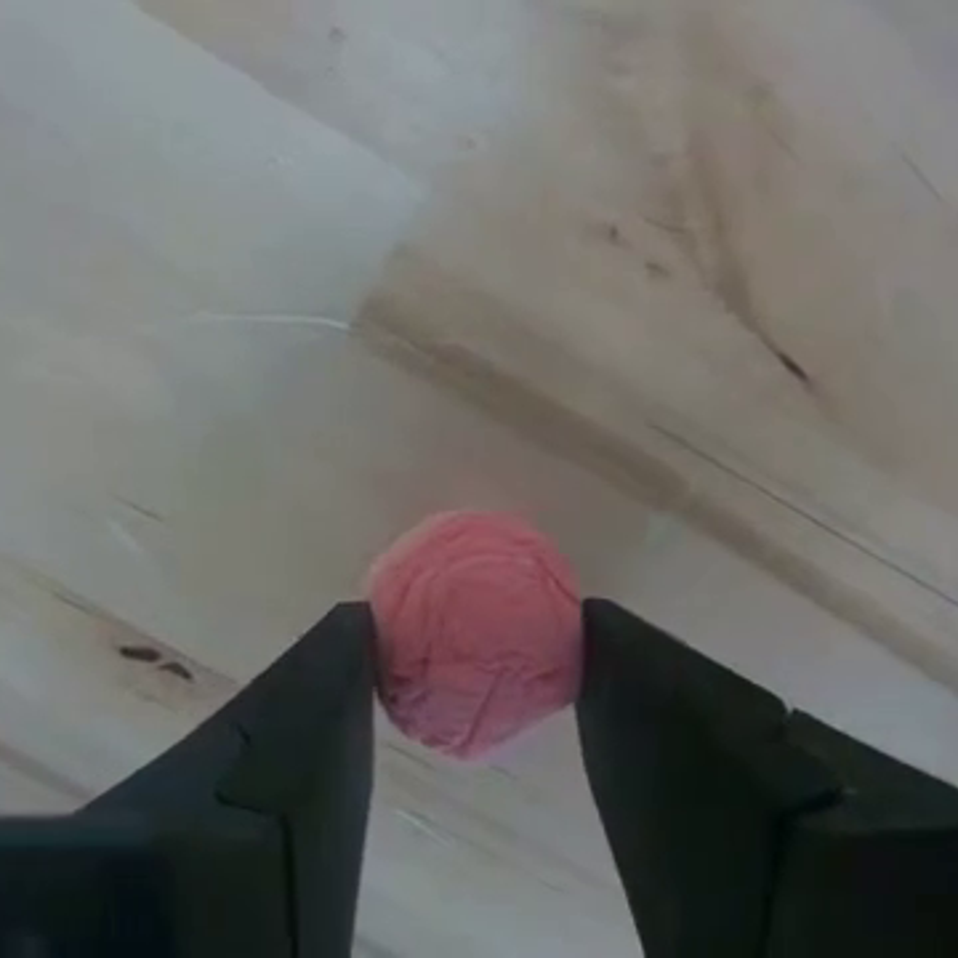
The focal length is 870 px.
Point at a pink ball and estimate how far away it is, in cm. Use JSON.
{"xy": [469, 584], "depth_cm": 10.2}
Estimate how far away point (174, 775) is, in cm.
6.3
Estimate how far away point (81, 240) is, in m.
0.113
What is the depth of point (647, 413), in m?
0.116
